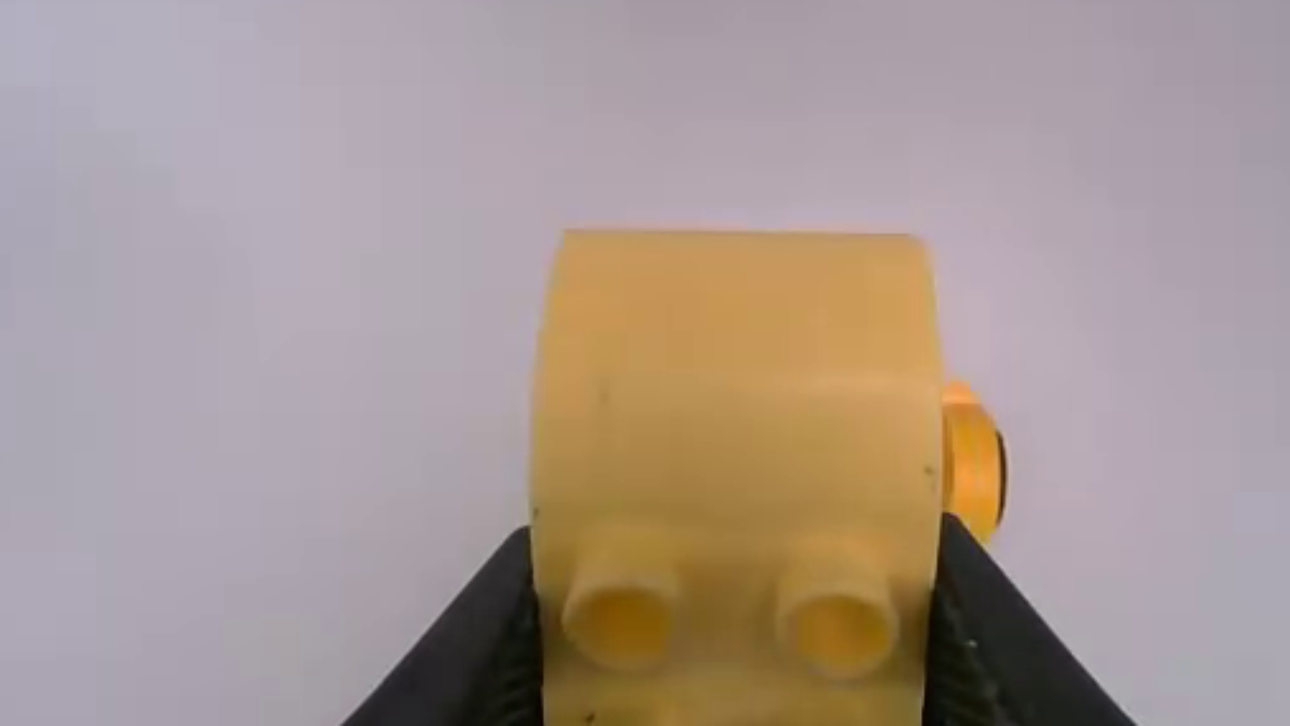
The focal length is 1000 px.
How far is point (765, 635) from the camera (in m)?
0.080
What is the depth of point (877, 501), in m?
0.080
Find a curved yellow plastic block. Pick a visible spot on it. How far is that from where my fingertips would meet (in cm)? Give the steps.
Where the fingertips would meet: pixel (732, 577), depth: about 9.5 cm
Curved yellow plastic block: pixel (737, 409), depth: about 7.9 cm
Ahead = object depth - fingertip depth = 7.9 - 9.5 = -1.6 cm
Right of the fingertips: about 0.0 cm
Down from the fingertips: about -1.9 cm
Straight-line distance = sqrt(ahead^2 + right^2 + down^2) = sqrt((-1.6)^2 + 0.0^2 + (-1.9)^2) = 2.5 cm
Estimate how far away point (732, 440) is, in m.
0.079
